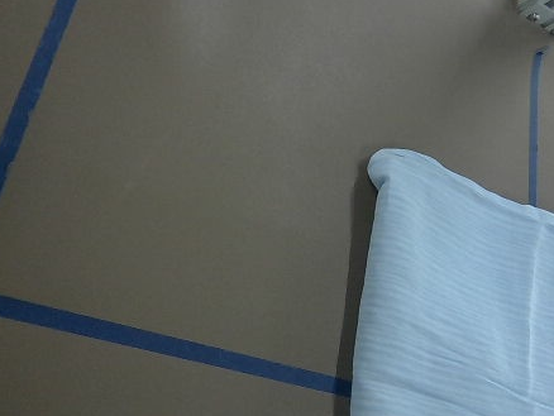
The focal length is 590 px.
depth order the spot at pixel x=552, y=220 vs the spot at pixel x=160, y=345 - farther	spot at pixel x=552, y=220
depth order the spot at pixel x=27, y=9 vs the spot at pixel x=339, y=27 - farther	spot at pixel x=339, y=27
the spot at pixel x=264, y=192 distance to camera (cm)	37.7
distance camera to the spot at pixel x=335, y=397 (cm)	36.6
